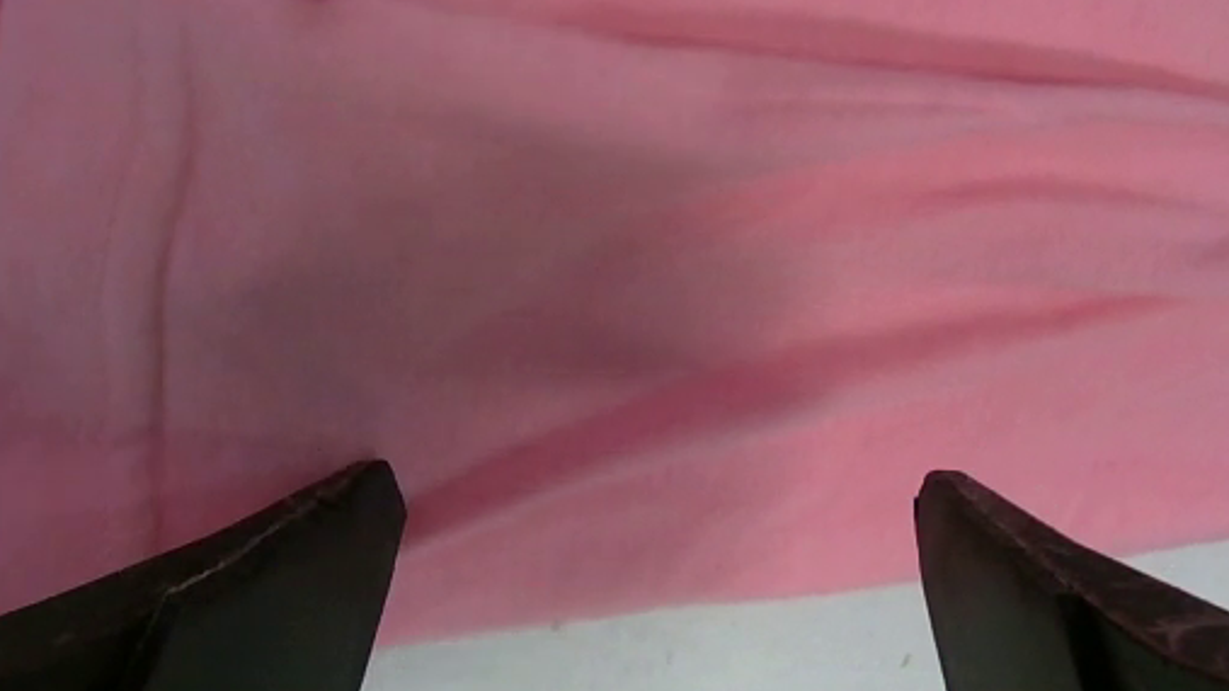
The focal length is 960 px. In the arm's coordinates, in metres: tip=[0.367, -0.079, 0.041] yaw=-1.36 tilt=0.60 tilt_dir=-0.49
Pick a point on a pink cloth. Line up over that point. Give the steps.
Pink cloth: at (675, 168)
Going straight down, the gripper lands at: (605, 426)
Offset right in the image ≈ 0.012 m
Offset up in the image ≈ 0.045 m
Image right, in the arm's axes = (cos(yaw), sin(yaw)) = (cos(-1.36), sin(-1.36)) = (0.209, -0.978)
Image up, in the arm's axes = (-sin(yaw), cos(yaw)) = (0.978, 0.209)
Move = offset right * image right + offset up * image up = 0.012 * (0.209, -0.978) + 0.045 * (0.978, 0.209) = (0.047, -0.002) m
New position = tip + move = (0.367, -0.079) + (0.047, -0.002) = (0.414, -0.081) m
Distance to move = sqrt(0.047^2 + (-0.002)^2) = 0.047 m
Lined up before moving (within 0.02 m)? 0.047 >= 0.02, so no
